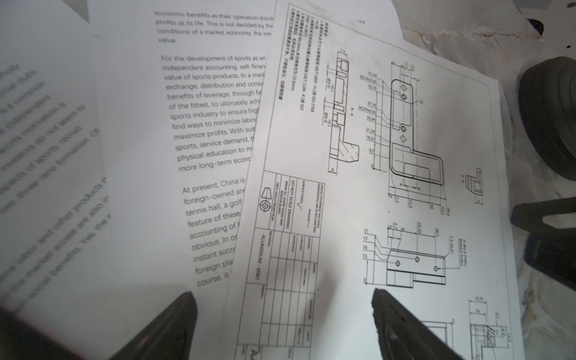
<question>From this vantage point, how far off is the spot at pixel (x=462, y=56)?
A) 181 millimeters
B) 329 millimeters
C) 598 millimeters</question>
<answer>A</answer>
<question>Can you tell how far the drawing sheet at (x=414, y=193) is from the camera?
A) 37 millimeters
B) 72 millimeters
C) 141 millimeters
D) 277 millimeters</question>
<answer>C</answer>
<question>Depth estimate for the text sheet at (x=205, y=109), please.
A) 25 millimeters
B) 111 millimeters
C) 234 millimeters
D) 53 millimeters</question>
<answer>B</answer>
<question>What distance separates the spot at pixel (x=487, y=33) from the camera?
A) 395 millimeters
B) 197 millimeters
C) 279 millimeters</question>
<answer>B</answer>
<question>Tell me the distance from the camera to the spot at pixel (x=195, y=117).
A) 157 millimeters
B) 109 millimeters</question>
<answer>B</answer>
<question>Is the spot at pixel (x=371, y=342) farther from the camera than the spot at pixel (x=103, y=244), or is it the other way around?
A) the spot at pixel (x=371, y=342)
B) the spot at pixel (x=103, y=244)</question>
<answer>A</answer>
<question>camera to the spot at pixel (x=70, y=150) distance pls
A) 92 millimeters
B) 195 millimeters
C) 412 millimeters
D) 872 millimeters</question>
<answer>A</answer>
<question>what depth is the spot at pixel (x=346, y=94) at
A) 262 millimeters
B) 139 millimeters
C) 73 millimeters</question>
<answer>B</answer>
